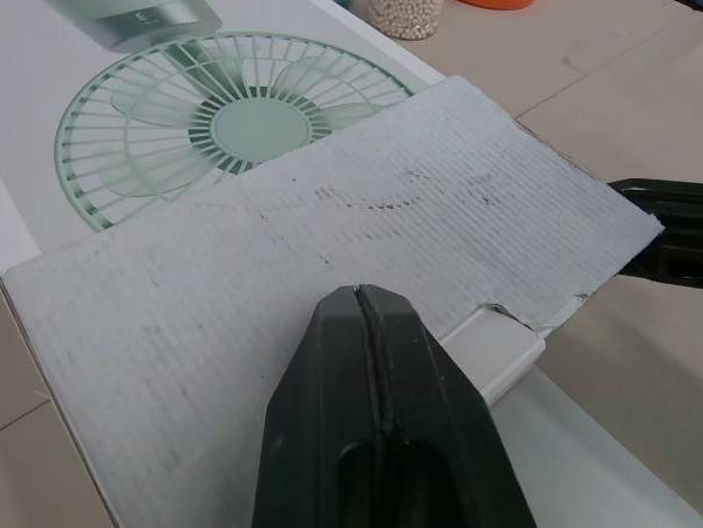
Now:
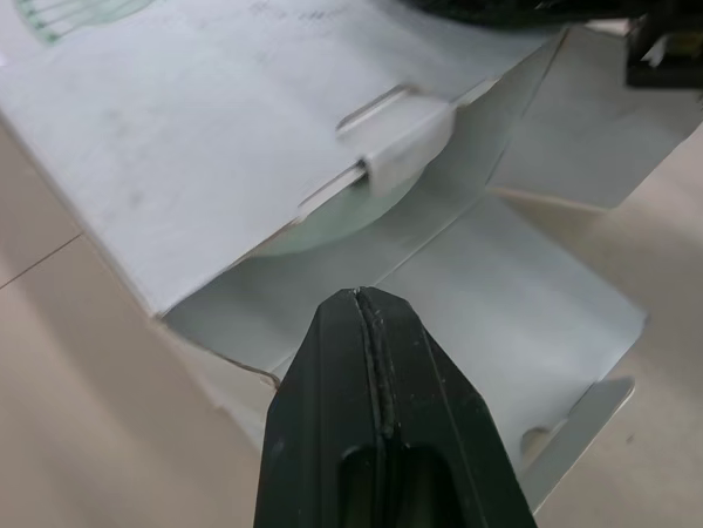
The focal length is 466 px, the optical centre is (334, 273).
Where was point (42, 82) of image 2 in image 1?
[79, 279]
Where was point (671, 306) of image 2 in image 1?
out of view
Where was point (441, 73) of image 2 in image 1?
[525, 288]
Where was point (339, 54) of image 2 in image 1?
[413, 259]
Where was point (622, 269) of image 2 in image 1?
[679, 460]
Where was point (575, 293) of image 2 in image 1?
[633, 491]
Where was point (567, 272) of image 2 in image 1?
[621, 463]
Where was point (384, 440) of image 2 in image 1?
on the gripper
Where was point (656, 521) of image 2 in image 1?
out of view
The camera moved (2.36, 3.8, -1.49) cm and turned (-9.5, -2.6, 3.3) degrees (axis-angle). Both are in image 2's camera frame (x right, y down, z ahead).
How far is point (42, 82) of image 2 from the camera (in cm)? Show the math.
Match in image 1: (79, 279)
Lens distortion: small
Corrected for the turn = (79, 279) rotated by (9.5, 2.6, -3.3) degrees = (102, 216)
Disparity in y = 216 - 82 = 134 px
Pixels from centre = 216 - 273 = -57 px
Depth = (focal length · move down - pixels from centre · move ahead) / disparity = (466 · 3.8 - (-57) · (-1.49)) / 134 = (1770.8 - 84.93) / 134 = 1685.87 / 134 = 12.6 cm
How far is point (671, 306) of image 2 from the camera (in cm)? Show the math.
Match in image 1: out of view, so can't triangulate
Depth ≈ 19.3 cm
